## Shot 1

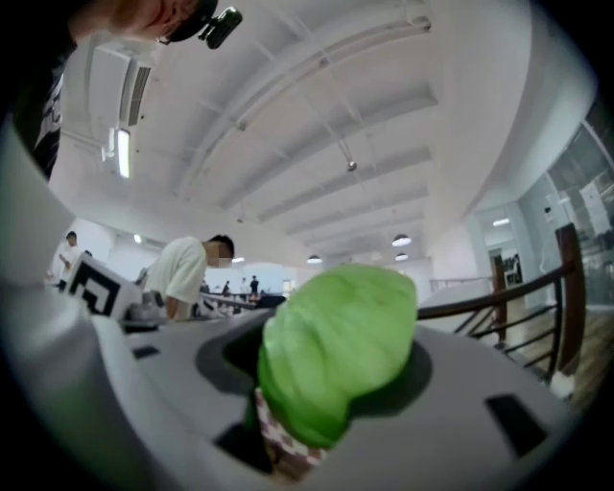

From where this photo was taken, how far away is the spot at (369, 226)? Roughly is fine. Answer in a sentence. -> It's roughly 5.5 metres from the lens.
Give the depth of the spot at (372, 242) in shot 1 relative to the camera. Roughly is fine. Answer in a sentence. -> Its depth is about 6.1 metres.
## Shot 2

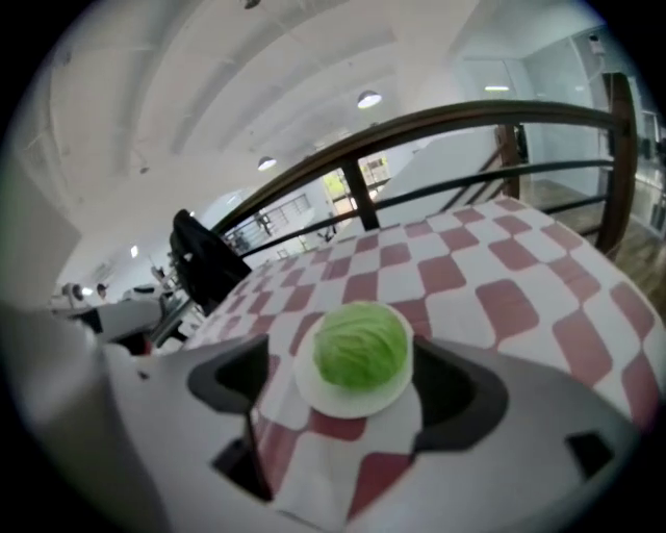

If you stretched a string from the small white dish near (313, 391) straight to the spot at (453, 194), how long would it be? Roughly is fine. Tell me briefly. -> Around 2.2 metres.
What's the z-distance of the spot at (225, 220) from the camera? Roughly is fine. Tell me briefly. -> Somewhere near 0.7 metres.
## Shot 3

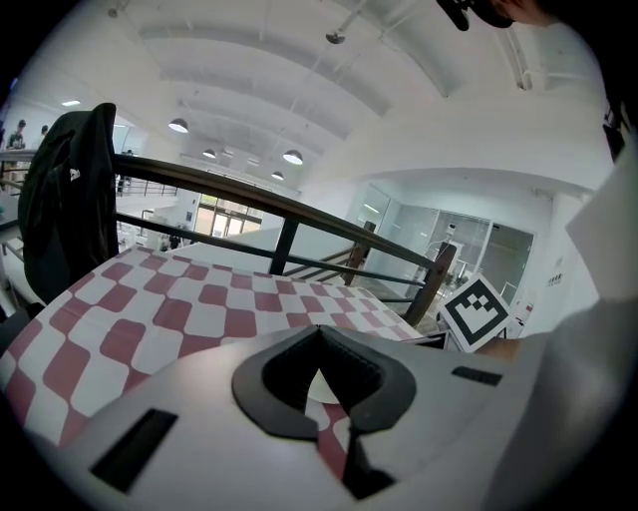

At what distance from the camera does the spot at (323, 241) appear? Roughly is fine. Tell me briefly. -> Roughly 2.2 metres.
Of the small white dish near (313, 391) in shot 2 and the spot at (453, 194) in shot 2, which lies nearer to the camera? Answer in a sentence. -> The small white dish near (313, 391) in shot 2 is closer to the camera.
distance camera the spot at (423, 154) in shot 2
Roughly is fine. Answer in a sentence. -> It's 1.4 metres away.
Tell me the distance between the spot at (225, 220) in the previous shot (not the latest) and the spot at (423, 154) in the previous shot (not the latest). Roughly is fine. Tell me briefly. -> About 1.9 metres apart.
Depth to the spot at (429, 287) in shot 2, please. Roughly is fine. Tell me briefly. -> About 0.2 metres from the camera.
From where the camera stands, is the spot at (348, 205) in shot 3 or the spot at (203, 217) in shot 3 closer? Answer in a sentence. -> The spot at (348, 205) in shot 3 is closer to the camera.
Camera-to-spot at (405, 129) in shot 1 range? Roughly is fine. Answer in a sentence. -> It's 2.0 metres away.
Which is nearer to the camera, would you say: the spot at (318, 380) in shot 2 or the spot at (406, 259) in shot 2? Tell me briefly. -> Looks like the spot at (318, 380) in shot 2.
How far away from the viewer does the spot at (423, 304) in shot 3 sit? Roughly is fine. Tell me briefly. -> 1.3 metres or so.
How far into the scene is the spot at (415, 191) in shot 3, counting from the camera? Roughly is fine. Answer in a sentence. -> I'd estimate 2.9 metres.
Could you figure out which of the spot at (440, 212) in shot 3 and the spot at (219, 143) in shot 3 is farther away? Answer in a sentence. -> It's the spot at (219, 143) in shot 3.
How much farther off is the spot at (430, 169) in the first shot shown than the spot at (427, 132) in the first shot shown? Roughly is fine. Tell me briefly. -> Around 0.8 metres, I think.
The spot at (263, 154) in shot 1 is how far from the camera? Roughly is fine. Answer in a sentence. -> Its depth is about 2.6 metres.
